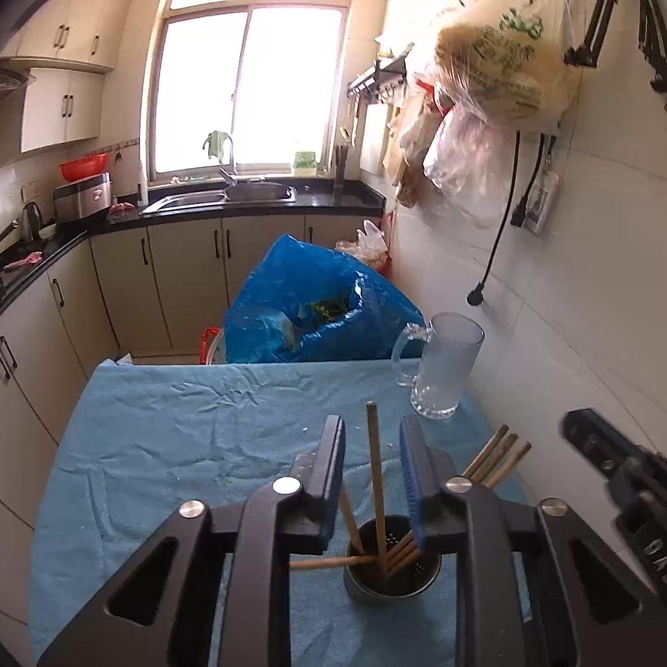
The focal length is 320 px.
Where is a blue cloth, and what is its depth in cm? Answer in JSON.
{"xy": [155, 438], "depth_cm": 36.2}
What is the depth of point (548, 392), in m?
0.48
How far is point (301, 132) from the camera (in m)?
1.52
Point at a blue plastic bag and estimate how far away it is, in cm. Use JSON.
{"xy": [312, 302], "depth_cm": 79.4}
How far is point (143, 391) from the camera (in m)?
0.42
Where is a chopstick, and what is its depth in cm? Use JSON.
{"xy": [360, 561], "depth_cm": 22.0}
